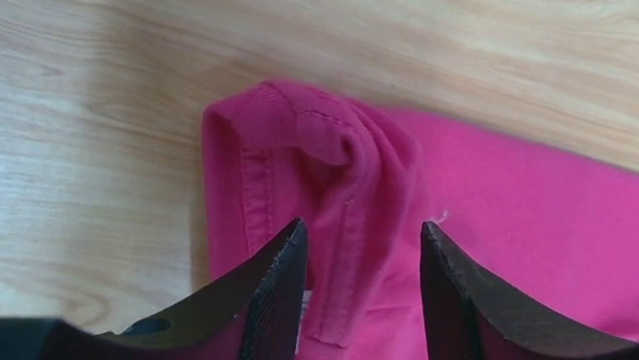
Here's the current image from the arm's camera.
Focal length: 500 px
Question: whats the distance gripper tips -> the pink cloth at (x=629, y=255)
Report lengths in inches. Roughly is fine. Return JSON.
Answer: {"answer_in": 8}

